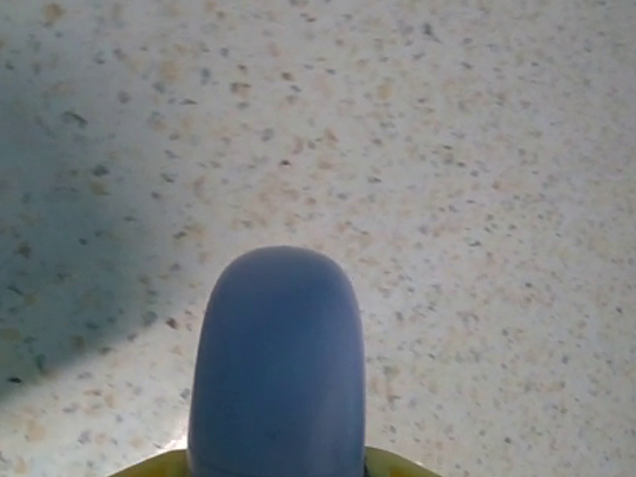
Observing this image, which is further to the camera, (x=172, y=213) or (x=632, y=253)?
(x=632, y=253)

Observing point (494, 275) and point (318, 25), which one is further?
point (494, 275)

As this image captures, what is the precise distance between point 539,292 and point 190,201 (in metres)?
0.152

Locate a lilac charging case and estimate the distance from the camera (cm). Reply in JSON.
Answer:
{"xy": [277, 422], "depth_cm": 6.1}

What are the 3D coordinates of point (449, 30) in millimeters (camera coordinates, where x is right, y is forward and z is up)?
(39, 187, 62)

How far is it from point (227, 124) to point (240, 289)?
72 mm

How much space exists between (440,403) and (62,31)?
0.492ft

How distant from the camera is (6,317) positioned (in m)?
0.103

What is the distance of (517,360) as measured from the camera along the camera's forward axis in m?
0.222

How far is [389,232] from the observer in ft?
0.565

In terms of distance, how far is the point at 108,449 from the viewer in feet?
0.384

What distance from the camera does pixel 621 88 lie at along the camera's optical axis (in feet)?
0.877

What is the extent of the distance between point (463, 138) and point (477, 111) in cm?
1.1

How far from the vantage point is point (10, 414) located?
0.104 m

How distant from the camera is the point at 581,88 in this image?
0.799ft

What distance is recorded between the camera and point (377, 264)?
0.169 metres

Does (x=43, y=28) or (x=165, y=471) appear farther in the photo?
(x=43, y=28)

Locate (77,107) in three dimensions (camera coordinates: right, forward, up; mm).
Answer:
(-45, 111, 25)
